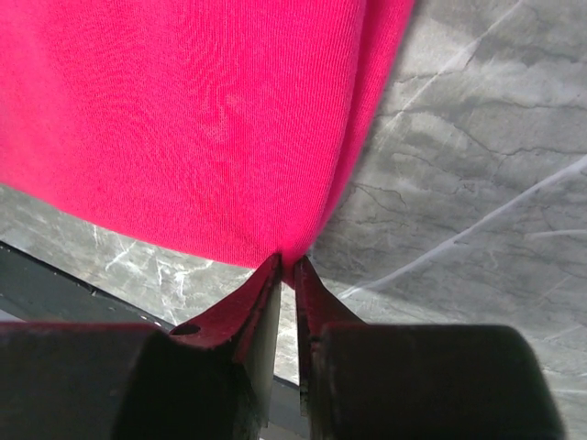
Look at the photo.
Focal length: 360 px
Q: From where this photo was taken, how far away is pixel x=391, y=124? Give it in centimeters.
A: approx. 10.0 centimeters
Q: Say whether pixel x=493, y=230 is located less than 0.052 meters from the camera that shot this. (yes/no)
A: no
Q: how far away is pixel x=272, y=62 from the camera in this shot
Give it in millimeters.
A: approx. 97 millimeters
